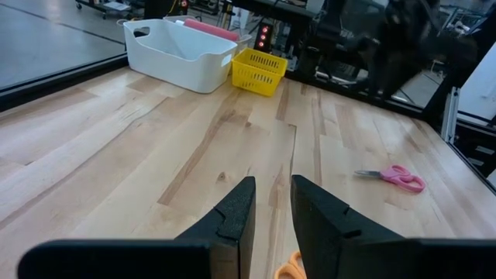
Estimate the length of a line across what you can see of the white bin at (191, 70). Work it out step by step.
Physical size ≈ 20.2 cm
Edge pixels: (125, 37), (228, 71)
Size in pixels = √((228 - 125)² + (71 - 37)²) = 108 px
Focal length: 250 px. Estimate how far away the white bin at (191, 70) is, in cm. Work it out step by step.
Depth = focal length × physical size / size in pixels = 250 × 20.2 / 108 = 46.8 cm
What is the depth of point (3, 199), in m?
0.21
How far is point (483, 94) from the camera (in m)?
2.94
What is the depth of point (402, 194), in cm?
36.6
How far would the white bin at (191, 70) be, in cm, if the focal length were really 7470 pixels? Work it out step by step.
Depth = focal length × physical size / size in pixels = 7470 × 20.2 / 108 = 1397.2 cm
